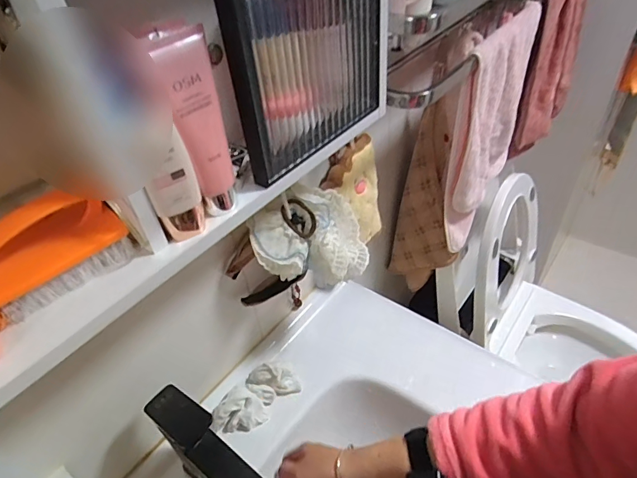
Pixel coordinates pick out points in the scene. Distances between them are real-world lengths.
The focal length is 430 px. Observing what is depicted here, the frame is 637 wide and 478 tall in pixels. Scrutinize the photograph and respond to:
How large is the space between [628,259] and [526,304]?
1.044 meters

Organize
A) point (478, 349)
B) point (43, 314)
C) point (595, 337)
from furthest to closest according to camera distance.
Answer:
1. point (595, 337)
2. point (478, 349)
3. point (43, 314)

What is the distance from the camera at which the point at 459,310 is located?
1.108 meters

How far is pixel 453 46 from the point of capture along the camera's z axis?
84.0 cm

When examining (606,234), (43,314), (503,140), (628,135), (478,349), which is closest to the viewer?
(43,314)

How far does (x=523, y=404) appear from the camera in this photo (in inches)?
15.72

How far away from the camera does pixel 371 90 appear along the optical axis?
0.508 metres

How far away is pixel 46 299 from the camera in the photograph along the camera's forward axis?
32.5cm

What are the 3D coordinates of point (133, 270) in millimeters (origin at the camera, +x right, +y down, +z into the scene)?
(-156, 27, 356)

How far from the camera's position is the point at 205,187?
1.201 feet

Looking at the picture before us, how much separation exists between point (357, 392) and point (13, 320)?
1.671 ft

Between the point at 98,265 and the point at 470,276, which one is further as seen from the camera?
the point at 470,276

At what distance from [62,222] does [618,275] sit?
2266 mm

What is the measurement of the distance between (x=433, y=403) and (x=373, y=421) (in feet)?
0.333

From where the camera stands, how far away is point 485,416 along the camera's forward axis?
41.6 cm

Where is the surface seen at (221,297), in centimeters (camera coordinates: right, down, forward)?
(-14.4, 8.6, 62.6)

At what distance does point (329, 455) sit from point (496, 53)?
648 mm

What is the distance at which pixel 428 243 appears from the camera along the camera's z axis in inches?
37.20

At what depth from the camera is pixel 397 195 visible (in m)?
1.087

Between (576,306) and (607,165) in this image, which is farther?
(607,165)

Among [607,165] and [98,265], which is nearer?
[98,265]

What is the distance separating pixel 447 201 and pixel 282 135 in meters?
0.494

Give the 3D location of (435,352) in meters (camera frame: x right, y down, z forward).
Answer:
(0.195, 0.190, 0.720)
